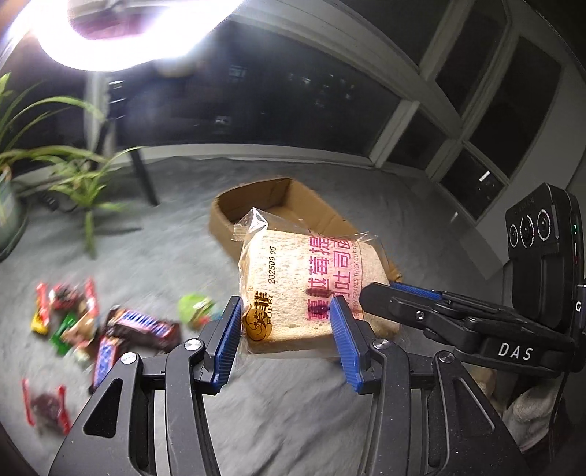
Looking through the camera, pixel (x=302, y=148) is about 24.5 inches away.
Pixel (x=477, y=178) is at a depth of 39.4 inches.
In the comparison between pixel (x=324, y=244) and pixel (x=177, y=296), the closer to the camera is pixel (x=324, y=244).
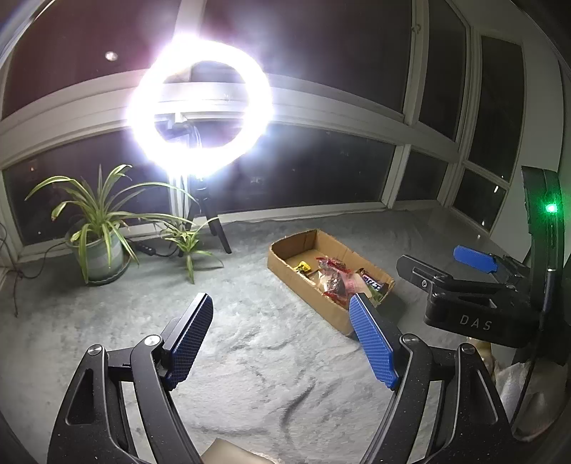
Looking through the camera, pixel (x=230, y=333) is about 14.1 inches away.
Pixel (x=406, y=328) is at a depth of 15.6 inches.
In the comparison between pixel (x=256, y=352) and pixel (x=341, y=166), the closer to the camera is pixel (x=256, y=352).
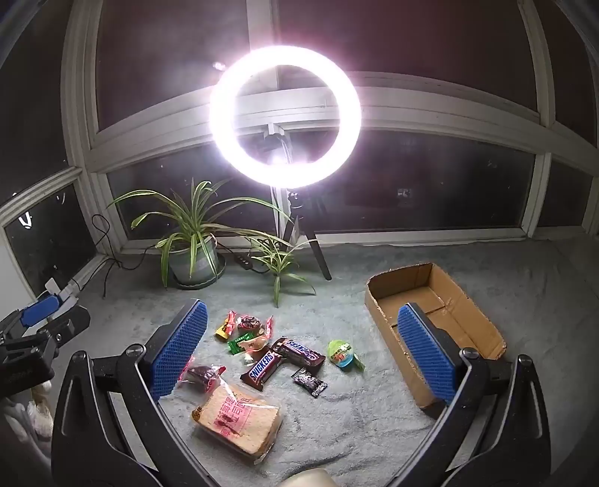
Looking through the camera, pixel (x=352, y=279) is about 20.2 inches away.
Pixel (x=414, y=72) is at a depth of 16.2 inches.
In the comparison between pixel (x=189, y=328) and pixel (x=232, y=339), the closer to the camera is pixel (x=189, y=328).
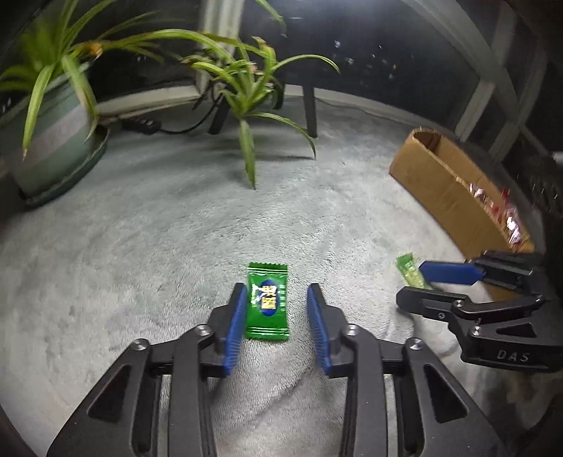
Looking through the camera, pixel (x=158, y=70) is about 9.3 inches away.
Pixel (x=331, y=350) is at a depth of 2.7 inches.
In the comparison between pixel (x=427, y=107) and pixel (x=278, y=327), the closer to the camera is pixel (x=278, y=327).
